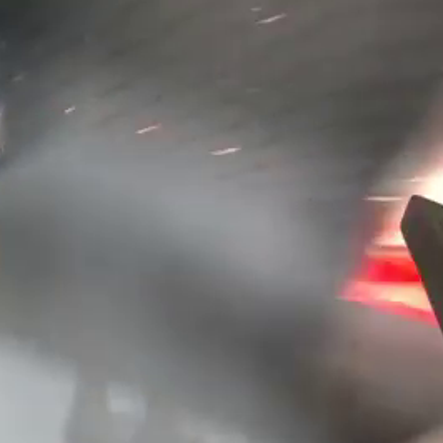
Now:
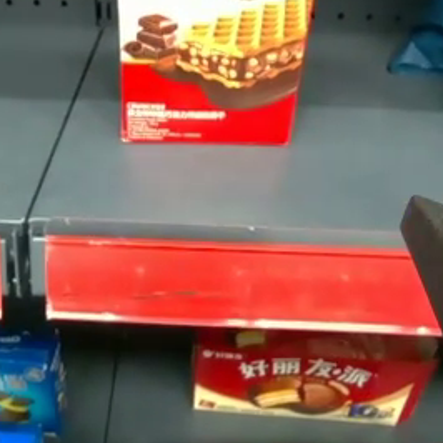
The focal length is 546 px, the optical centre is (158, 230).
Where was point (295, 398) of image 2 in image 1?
out of view
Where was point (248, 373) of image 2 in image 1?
out of view
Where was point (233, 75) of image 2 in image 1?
out of view
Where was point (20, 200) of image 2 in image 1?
out of view
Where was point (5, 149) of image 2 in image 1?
out of view
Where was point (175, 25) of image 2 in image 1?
out of view
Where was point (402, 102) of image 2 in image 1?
out of view
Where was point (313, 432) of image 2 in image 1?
out of view
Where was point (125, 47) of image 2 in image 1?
out of view
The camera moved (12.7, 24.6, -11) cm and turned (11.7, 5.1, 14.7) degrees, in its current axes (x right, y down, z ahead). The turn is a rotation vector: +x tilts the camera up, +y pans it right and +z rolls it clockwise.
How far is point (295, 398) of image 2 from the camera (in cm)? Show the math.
Same point in image 1: out of view, so can't triangulate
Depth ~ 66.2 cm
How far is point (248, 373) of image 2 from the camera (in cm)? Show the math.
Same point in image 1: out of view, so can't triangulate
Depth ~ 64.9 cm
